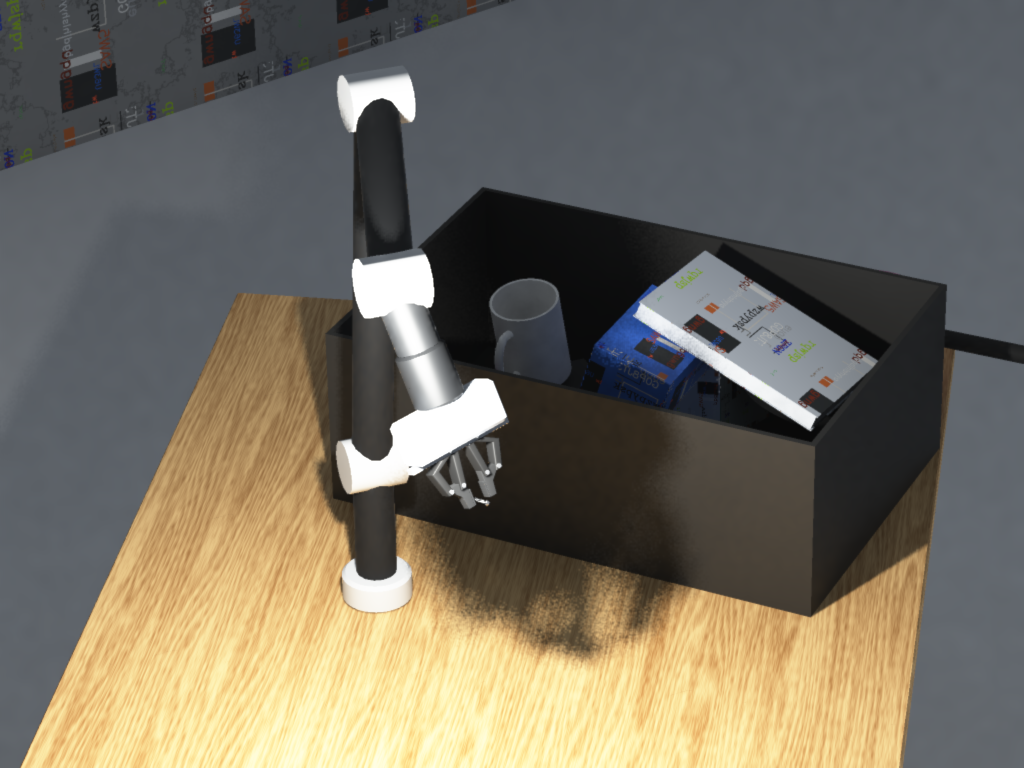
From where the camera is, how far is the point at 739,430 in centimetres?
423.4

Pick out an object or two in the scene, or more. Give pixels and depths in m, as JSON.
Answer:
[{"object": "book", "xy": [756, 339], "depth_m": 4.438}]

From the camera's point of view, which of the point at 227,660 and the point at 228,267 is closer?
the point at 227,660

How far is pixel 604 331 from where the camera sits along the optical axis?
475.1 cm

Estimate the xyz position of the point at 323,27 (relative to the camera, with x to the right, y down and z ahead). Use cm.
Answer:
(-36.6, -69.2, 757.7)

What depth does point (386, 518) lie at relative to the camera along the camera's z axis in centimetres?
428.9

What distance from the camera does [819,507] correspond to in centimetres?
425.6

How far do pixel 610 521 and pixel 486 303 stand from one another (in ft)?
1.717

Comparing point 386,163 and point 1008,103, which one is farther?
point 1008,103

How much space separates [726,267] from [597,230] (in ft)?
0.709

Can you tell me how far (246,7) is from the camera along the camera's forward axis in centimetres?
744.1

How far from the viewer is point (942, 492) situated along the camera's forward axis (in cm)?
620.0

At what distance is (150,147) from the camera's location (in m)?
7.310

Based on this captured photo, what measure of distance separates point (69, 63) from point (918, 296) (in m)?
3.045

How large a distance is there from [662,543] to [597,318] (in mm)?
474

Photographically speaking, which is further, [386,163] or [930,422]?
[930,422]

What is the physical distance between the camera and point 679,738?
4.113 meters

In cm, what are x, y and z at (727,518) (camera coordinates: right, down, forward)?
(23.7, 14.8, 429.7)
